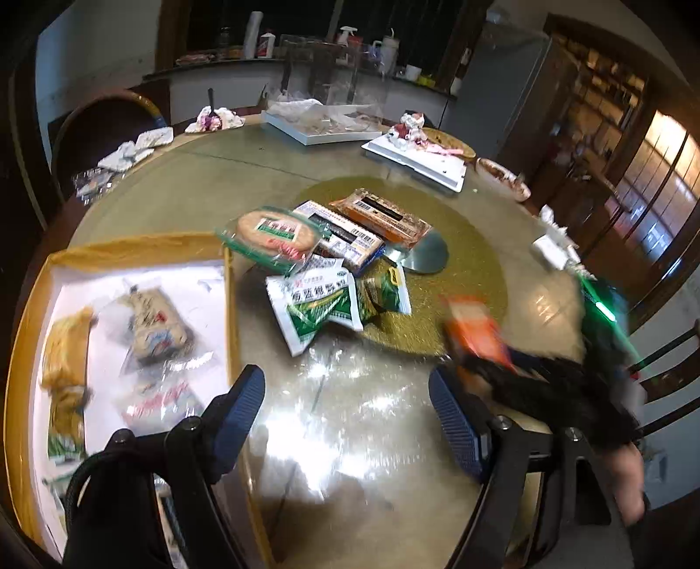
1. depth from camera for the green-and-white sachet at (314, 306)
21.9 centimeters
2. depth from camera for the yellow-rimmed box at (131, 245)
19.1 centimeters
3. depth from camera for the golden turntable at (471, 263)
36.1 centimeters
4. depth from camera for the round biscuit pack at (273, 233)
22.1 centimeters
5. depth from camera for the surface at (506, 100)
104.8 centimeters
